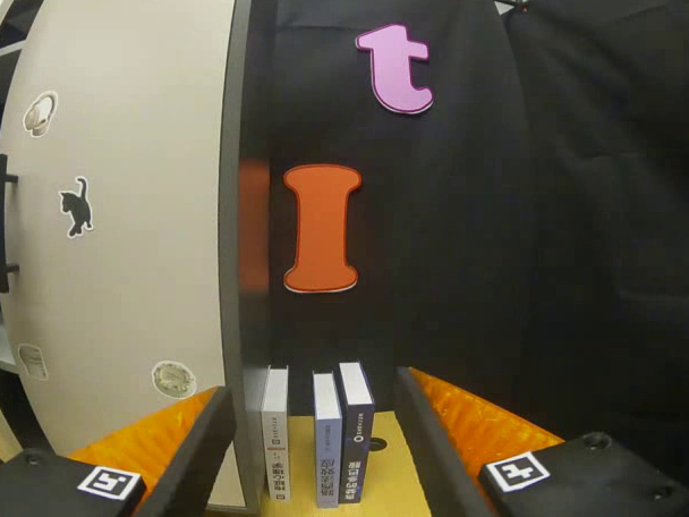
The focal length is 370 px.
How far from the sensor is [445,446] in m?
0.094

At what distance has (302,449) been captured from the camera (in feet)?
2.227

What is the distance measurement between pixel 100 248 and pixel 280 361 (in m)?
0.592

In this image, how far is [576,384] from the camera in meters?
0.715

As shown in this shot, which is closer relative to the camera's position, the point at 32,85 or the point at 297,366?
the point at 32,85

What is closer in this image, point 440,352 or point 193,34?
point 193,34

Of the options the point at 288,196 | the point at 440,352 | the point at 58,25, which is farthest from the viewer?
the point at 440,352

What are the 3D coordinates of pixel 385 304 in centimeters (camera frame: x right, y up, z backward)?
(9.3, -11.6, -79.7)

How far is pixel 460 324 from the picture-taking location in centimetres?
82.5

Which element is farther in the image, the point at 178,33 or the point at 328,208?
the point at 328,208

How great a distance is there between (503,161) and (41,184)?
2.909 ft

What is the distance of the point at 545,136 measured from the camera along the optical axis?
76.6cm

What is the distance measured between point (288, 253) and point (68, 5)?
2.111 feet

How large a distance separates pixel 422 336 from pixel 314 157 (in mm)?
518

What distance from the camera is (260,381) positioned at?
1.410 feet

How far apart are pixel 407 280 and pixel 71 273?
0.662 m

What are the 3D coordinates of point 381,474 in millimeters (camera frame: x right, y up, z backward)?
(86, -487, -600)

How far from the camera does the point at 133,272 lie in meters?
0.267

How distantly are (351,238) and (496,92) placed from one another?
56.5 cm

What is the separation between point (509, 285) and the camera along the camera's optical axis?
2.713ft

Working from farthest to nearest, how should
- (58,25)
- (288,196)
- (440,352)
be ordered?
(440,352) > (288,196) > (58,25)

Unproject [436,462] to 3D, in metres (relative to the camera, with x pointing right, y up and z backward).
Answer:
(0.029, -0.068, -0.089)

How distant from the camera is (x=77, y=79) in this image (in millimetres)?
230
